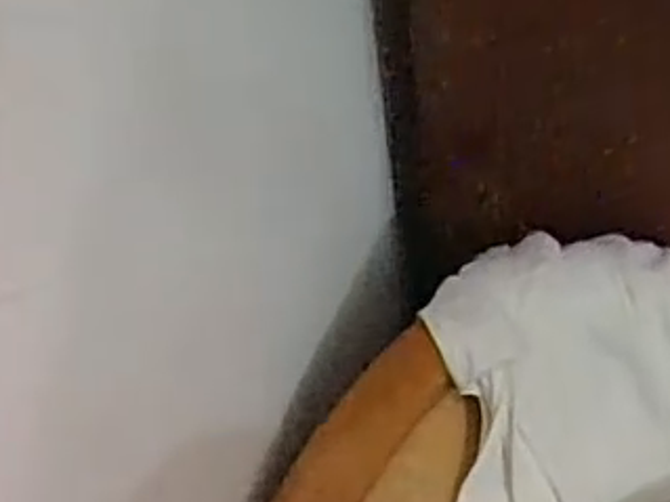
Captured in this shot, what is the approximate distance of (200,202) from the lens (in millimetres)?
474

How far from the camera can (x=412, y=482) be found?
0.604 meters

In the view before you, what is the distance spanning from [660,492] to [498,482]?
4.90 inches

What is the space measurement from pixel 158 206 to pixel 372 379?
0.187 metres

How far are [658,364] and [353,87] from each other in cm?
22.9

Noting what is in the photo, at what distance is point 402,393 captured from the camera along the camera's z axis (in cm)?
59.4

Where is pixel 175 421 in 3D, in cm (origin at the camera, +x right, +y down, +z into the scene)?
(-6.3, 6.8, 47.5)

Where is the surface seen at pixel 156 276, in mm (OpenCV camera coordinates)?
(-65, 9, 441)

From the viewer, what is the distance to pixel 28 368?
349 mm

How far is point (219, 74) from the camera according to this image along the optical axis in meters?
0.489

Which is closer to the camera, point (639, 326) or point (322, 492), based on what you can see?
point (322, 492)

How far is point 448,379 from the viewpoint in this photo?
604mm

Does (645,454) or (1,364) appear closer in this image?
(1,364)

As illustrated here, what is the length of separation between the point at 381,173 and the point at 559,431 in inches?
6.99

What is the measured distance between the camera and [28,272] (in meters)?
0.345

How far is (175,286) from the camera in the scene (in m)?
0.459

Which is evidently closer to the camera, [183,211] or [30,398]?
[30,398]

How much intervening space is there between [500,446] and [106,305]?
278mm

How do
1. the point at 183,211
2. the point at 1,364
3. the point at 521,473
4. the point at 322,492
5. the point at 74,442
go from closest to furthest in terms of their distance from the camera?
1. the point at 1,364
2. the point at 74,442
3. the point at 183,211
4. the point at 322,492
5. the point at 521,473

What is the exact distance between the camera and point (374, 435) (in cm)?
58.3

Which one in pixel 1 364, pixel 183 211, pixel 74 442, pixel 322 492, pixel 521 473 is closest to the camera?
pixel 1 364

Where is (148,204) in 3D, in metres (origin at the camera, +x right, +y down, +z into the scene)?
(-0.067, -0.016, 0.433)

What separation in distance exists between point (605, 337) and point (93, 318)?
0.327 m
